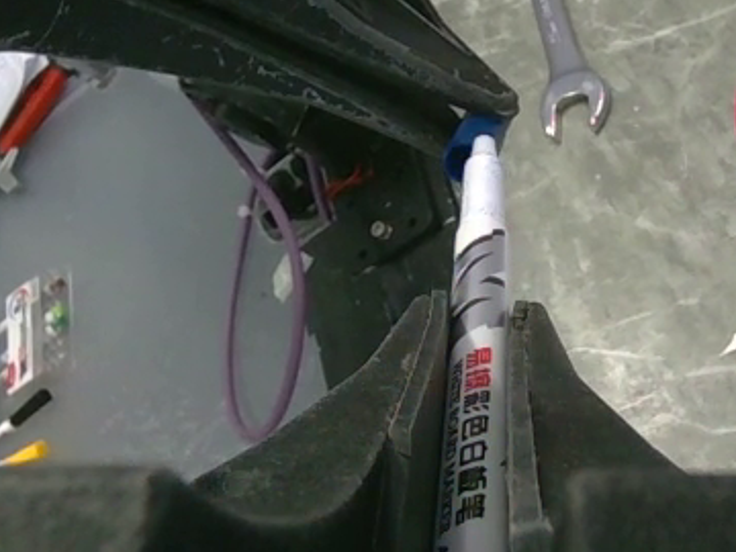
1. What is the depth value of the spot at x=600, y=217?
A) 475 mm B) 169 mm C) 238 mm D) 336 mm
A)
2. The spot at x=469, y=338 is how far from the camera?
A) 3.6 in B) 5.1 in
B)
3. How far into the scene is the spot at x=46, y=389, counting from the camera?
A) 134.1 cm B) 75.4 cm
B)
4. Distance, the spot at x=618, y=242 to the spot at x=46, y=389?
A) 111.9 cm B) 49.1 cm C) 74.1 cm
B)
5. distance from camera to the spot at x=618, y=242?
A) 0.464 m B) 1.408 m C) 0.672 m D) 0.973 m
A)
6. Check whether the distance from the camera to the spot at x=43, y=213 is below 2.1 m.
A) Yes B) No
A)
